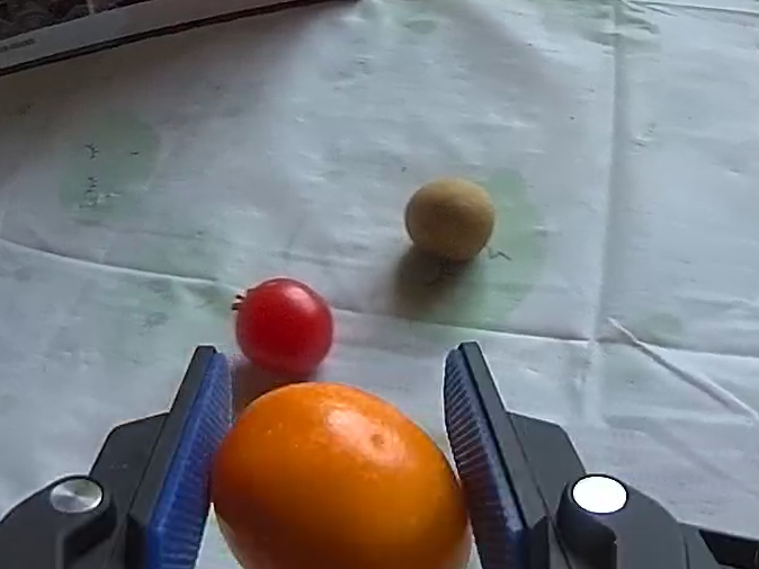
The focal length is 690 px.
Question: Looking at the picture, what's the actual width of the small dull green-brown fruit @ column 446, row 213? Roughly is fine.
Answer: 27 mm.

Question: What's the z-distance of the red cherry tomato from the camera? Roughly is fine.
Answer: 184 mm.

